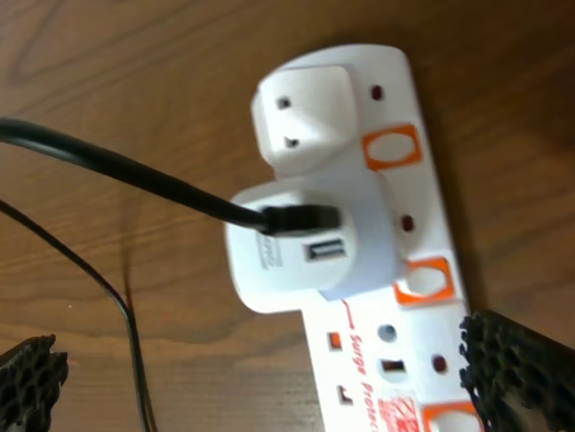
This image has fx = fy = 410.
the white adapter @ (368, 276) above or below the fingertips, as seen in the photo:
above
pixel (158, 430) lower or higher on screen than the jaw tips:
lower
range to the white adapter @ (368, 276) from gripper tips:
6.2 centimeters
